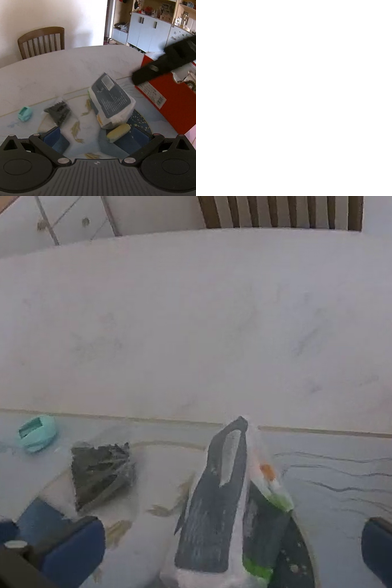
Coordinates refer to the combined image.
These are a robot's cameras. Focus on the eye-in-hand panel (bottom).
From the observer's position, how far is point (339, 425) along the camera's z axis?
308 millimetres

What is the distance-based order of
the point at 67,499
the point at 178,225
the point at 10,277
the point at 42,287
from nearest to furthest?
the point at 67,499 → the point at 42,287 → the point at 10,277 → the point at 178,225

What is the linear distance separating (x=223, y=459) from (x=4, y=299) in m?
0.457

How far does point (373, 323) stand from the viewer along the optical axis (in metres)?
0.367

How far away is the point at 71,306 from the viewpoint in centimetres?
49.5

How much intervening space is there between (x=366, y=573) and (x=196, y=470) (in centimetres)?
14.3

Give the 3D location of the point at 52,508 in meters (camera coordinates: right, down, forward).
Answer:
(-0.117, 0.091, 0.319)

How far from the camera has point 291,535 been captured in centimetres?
26.3

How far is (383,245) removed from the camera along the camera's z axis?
441 mm

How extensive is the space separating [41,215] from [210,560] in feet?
3.217

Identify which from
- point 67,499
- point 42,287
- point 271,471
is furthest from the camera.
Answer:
point 42,287

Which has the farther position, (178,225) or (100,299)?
(178,225)

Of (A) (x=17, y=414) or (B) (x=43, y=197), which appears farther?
(B) (x=43, y=197)

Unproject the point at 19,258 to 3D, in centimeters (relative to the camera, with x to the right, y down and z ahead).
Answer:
(-29.0, -21.9, 63.1)

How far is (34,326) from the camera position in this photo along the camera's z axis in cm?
48.9

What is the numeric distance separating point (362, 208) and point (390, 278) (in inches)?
28.08

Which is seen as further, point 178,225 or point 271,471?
point 178,225

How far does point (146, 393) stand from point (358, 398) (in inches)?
7.12

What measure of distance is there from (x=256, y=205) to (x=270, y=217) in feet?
0.178

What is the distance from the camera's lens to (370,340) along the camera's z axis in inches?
13.95

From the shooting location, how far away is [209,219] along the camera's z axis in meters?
1.103

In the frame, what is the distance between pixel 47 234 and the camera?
3.203ft

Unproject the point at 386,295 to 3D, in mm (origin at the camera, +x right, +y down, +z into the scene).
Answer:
(188, -100, 388)
